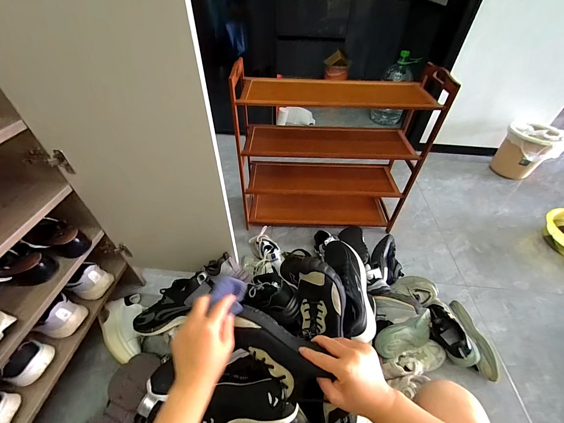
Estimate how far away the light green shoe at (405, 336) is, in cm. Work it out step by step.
Edge pixels: (375, 348), (430, 321)
Physical size parallel to the image plane ~ 18.4 cm
Size in pixels = sqrt((430 - 375)**2 + (348 - 321)**2) = 61 px
Focal length ~ 250 px
Distance = focal length * physical size / size in pixels = 250 * 18.4 / 61 = 75.4 cm
